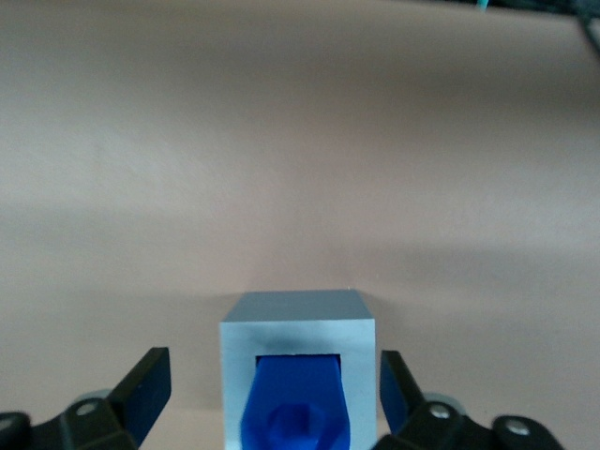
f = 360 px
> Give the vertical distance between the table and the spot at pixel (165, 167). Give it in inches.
It's 0.0 inches up.
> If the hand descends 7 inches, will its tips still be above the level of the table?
no
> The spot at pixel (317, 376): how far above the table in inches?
It's 3.9 inches up.
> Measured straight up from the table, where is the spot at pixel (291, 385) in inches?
Its height is 4.3 inches.
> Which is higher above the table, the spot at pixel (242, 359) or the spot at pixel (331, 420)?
The spot at pixel (331, 420) is higher.
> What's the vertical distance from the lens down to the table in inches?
The camera is at 11.3 inches.
